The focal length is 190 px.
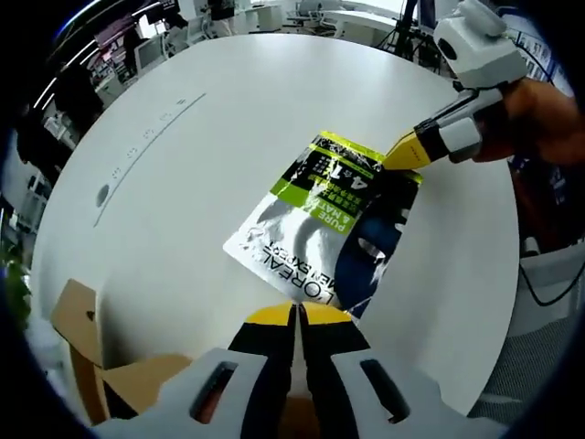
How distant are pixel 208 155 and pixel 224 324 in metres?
0.174

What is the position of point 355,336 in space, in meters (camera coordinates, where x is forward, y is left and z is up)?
(0.067, -0.023, -0.049)

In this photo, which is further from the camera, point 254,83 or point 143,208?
point 254,83

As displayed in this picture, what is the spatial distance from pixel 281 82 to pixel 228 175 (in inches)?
7.64

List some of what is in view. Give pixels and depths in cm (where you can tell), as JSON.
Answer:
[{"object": "box", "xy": [86, 365]}, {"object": "pouch", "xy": [320, 232], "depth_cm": 15.6}, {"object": "table", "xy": [228, 120], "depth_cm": 22.0}]

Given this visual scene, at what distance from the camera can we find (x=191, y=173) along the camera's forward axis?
0.187 m

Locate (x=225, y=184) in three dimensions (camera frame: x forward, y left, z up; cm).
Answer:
(17.9, 7.3, 3.3)

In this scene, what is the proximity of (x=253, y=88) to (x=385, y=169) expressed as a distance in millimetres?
238

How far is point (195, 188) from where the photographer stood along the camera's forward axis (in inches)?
7.03

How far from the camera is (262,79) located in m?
0.265

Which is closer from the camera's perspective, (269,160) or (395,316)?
(395,316)

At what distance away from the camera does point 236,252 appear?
15.1 cm

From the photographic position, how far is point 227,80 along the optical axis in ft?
0.897

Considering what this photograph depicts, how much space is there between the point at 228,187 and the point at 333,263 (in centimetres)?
11.8

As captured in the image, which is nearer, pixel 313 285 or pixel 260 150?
pixel 313 285

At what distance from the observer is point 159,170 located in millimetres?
193

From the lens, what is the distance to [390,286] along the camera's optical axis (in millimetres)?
138

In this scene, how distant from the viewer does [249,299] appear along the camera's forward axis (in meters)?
0.137
